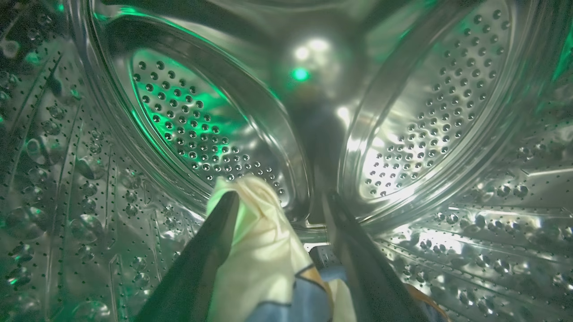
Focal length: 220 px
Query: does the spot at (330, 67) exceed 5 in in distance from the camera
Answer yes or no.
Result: Yes.
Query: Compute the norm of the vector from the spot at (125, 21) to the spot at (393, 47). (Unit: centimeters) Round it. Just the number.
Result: 28
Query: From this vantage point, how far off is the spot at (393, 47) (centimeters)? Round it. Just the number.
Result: 22
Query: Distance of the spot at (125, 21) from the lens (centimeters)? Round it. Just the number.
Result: 22
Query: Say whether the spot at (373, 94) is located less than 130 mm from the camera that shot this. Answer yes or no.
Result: No.
